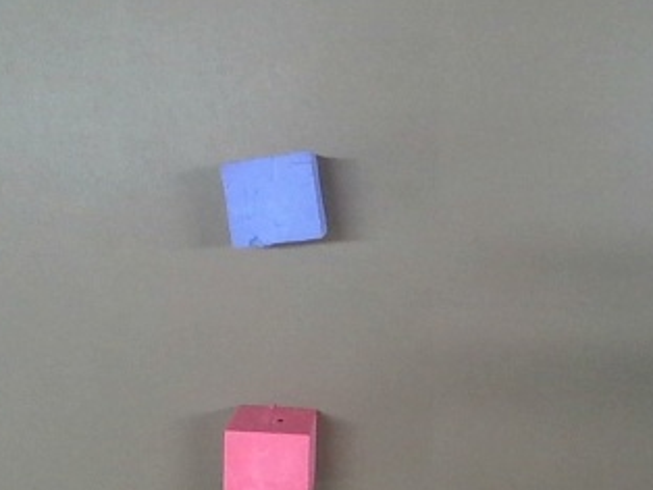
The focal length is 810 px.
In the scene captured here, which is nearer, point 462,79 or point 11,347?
point 462,79

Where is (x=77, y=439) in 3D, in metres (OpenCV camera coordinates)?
(-0.193, 0.151, 0.629)

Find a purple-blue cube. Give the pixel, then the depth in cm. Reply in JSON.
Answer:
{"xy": [273, 202], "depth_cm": 54.3}

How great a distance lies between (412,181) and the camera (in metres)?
0.59

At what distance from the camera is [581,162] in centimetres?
58.6

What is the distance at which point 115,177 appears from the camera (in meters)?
0.61

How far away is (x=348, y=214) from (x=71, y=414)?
10.43 inches

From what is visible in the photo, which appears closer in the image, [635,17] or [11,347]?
[635,17]

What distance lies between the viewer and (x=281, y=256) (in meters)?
0.61

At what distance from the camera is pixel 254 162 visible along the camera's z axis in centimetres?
54.1

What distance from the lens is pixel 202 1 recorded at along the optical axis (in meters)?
0.59

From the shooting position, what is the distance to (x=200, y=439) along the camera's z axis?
62.3cm

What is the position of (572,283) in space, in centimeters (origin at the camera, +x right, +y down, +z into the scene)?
(18.3, 2.9, 59.4)

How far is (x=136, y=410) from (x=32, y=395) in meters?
0.08

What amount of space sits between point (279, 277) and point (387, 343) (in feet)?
0.31

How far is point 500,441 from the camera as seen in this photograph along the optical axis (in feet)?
2.00

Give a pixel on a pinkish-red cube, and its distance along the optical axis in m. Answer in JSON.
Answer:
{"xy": [269, 461], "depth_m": 0.561}

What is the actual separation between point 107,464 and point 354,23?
1.266ft
